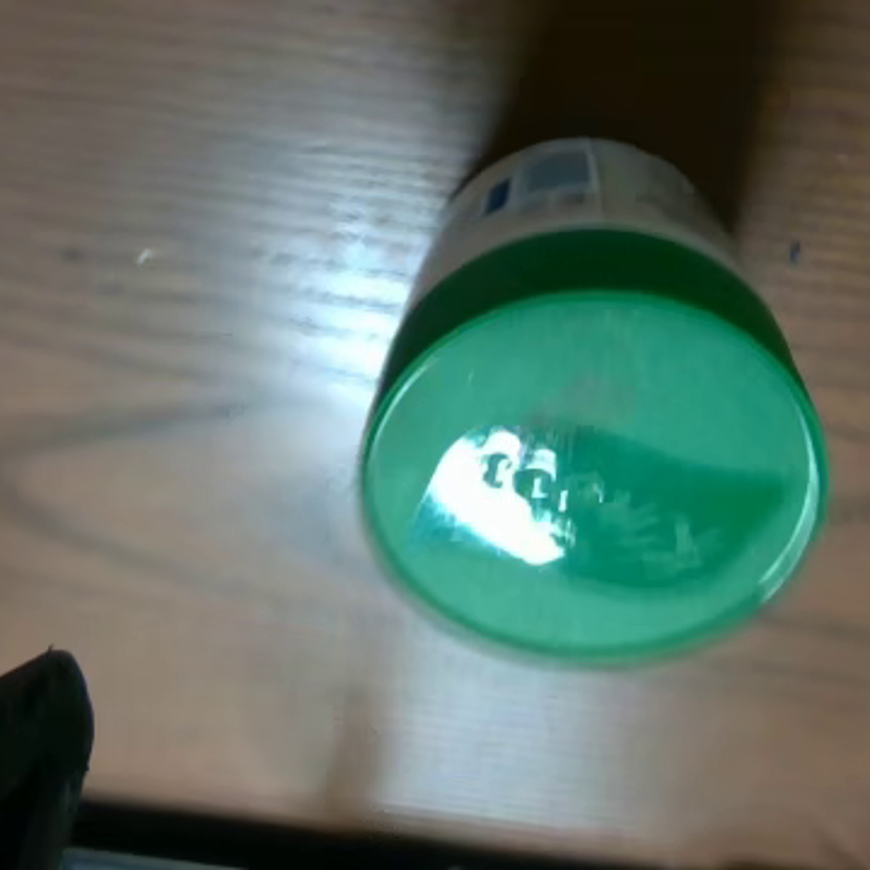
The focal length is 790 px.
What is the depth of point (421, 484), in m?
0.109
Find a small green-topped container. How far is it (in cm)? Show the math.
Pixel: (595, 472)
Edge pixels: (401, 329), (825, 499)
Size in the image = √((825 − 401)² + (499 − 329)²) = 457 px
Actual size ≈ 6.3 cm
Distance from the camera = focal length × actual size ÷ size in the image = 790 × 6.3 ÷ 457 = 10.9 cm
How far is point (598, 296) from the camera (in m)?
0.096
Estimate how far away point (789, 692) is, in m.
0.248
